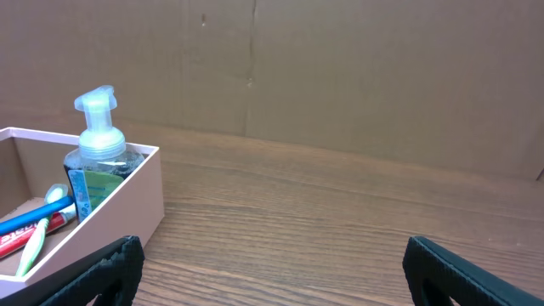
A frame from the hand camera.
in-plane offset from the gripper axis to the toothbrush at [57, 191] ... Left 26.1 centimetres and down 11.2 centimetres.
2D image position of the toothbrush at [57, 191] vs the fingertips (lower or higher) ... Higher.
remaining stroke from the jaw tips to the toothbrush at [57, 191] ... 21.0 centimetres.
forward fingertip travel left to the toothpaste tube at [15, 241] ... 14.8 centimetres.
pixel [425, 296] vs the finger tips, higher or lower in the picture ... Lower.
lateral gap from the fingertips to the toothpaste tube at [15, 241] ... Left 26.8 centimetres.
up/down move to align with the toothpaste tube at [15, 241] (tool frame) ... Down 13.4 centimetres.
